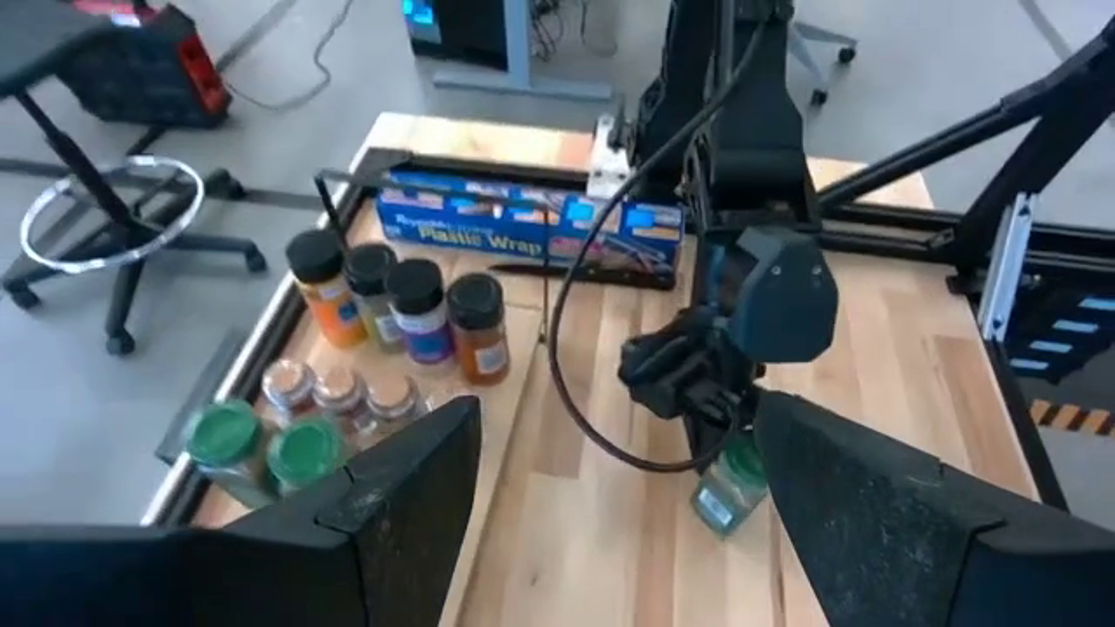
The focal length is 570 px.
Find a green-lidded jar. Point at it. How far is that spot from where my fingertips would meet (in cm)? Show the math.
Where the fingertips would meet: at (613, 417), depth ~ 11.0 cm
Green-lidded jar: at (729, 493), depth ~ 42.6 cm
Ahead = object depth - fingertip depth = 42.6 - 11.0 = 31.6 cm
Right of the fingertips ~ 11.7 cm
Down from the fingertips ~ 11.4 cm
Distance = sqrt(ahead**2 + right**2 + down**2) = sqrt(31.6**2 + 11.7**2 + 11.4**2) = 35.6 cm
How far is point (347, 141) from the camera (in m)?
2.058
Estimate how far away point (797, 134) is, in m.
0.364
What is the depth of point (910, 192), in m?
0.716
